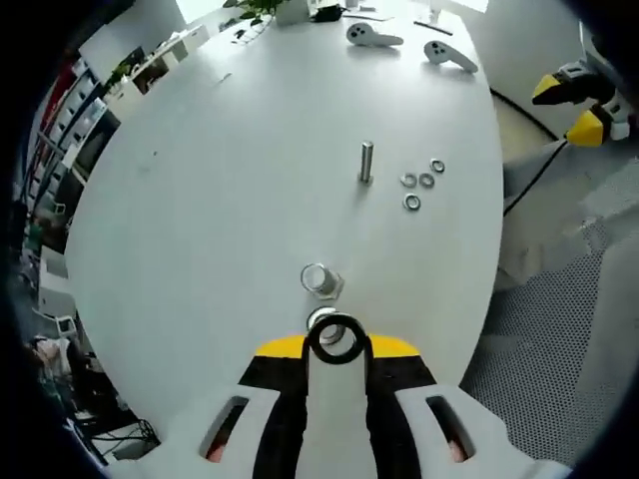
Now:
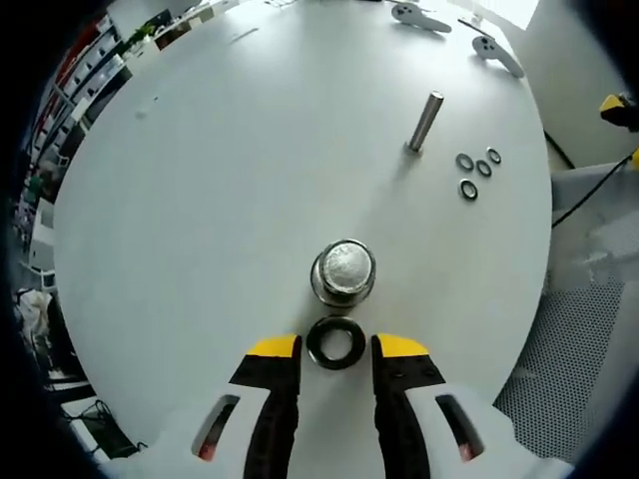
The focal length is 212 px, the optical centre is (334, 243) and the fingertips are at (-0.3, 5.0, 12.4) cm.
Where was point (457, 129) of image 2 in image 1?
[403, 150]
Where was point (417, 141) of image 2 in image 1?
[365, 174]
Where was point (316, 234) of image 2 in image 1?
[297, 260]
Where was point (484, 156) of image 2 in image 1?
[428, 168]
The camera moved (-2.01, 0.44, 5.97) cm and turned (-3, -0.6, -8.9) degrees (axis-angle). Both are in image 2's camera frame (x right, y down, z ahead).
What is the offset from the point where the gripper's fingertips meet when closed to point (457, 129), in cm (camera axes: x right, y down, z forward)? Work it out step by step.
Match in image 1: (403, 150)
Lens distortion: too large to triangulate
Depth ≈ 16.3 cm
Right of the camera ≈ 12.4 cm
Down from the camera ≈ -11.5 cm
Offset = (right, down, depth) - fingertips = (12.4, -11.5, 16.3) - (-0.3, 5.0, 12.4) = (12.7, -16.5, 3.9) cm
Would closing now pinch that exact spot? no
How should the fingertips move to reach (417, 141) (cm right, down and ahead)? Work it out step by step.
Match in image 1: (365, 174)
Lens distortion: too large to triangulate
Depth ≈ 13.8 cm
Right of the camera ≈ 6.3 cm
Down from the camera ≈ -7.8 cm
Offset = (right, down, depth) - fingertips = (6.3, -7.8, 13.8) - (-0.3, 5.0, 12.4) = (6.6, -12.8, 1.4) cm
Would closing now pinch that exact spot? no
